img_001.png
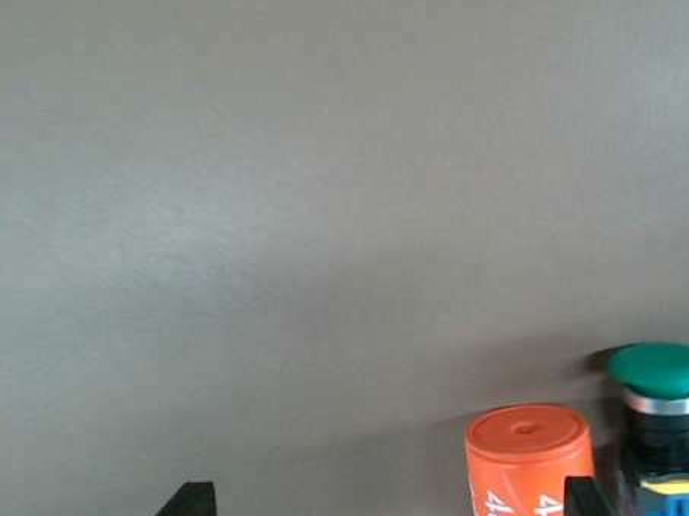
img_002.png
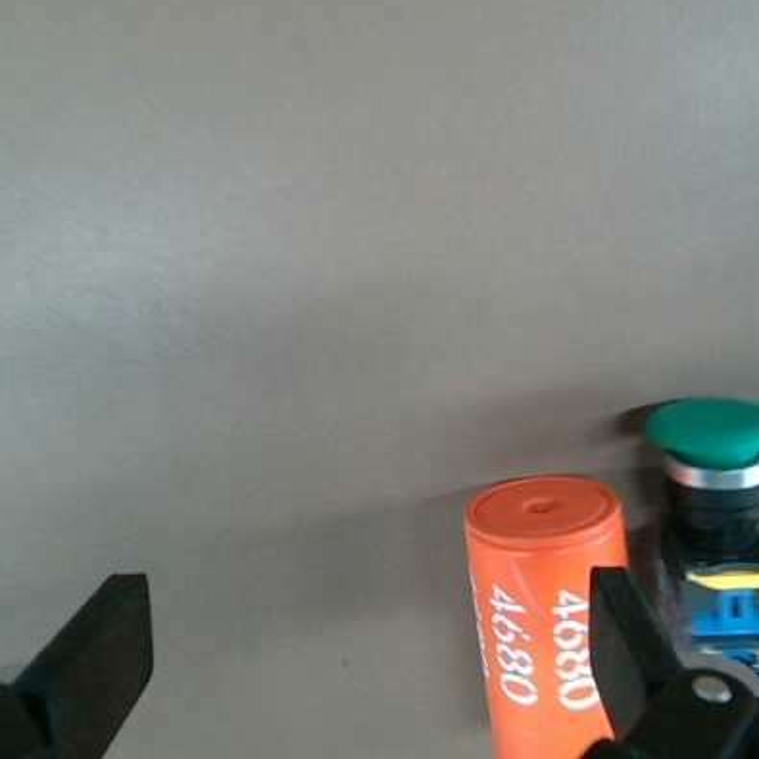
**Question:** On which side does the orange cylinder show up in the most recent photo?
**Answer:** right

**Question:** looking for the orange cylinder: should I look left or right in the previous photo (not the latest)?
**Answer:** right

